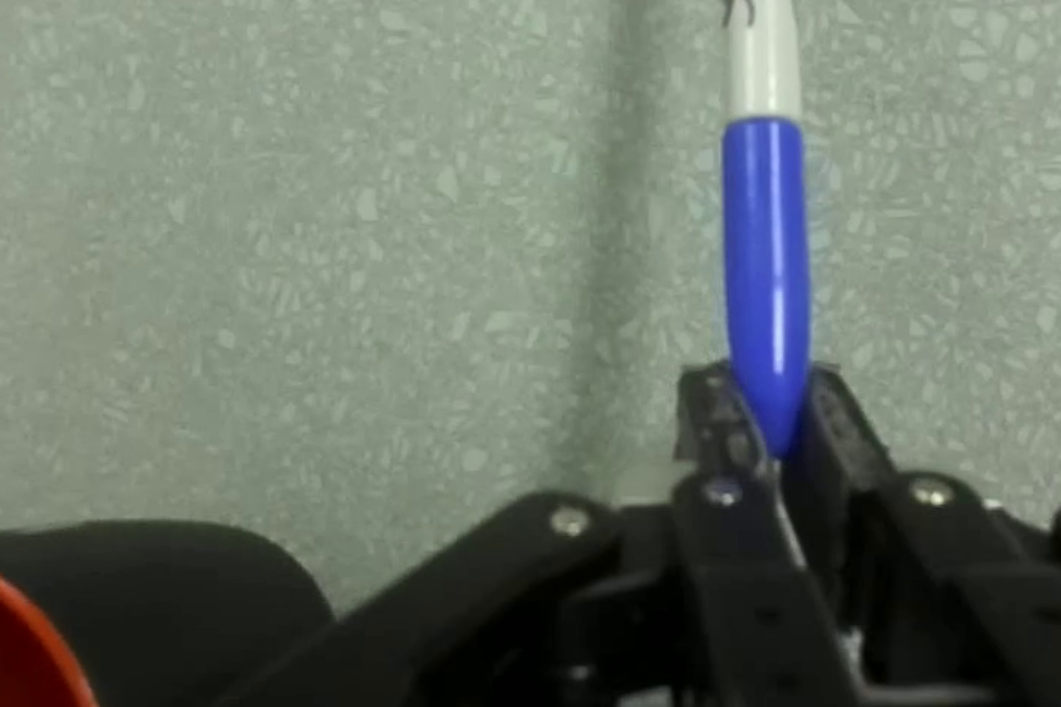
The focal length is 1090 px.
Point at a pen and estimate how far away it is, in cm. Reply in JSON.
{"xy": [767, 246], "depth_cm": 16.2}
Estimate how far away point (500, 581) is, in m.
0.109
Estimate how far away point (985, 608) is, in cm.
9.8
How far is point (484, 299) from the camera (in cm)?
25.1
